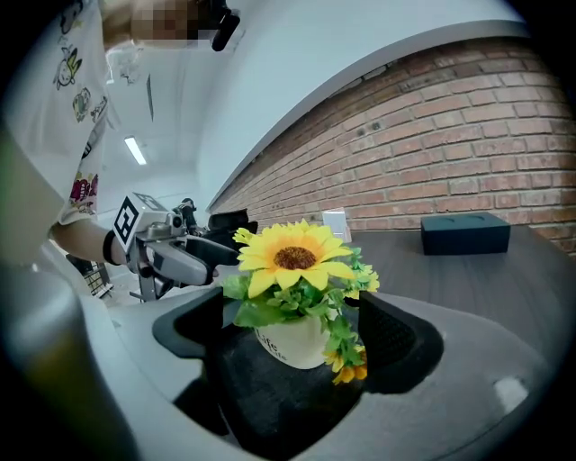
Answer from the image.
I need to know: is the spot at (x=299, y=118) nearer the camera than the pot at pixel (x=292, y=342) is?
A) No
B) Yes
=> A
How far does the spot at (x=205, y=130) lie from the point of view of this shot?
A) 32.1 in
B) 70.4 in
=> B
Compute the depth of the spot at (x=207, y=199) in camera coordinates.
A) 55.4 in
B) 106.7 in
C) 28.7 in
D) 14.9 in
=> B
Measured from the camera, is the spot at (x=331, y=219) farther than the spot at (x=218, y=250)?
A) Yes
B) No
=> A
The pot at pixel (x=292, y=342) is how far from the spot at (x=238, y=195)?
A) 45.0 in
B) 159.1 in
C) 104.4 in
D) 68.6 in
=> D
Less than 1 in between the lens and the spot at (x=202, y=303)?
A) No
B) Yes
=> A
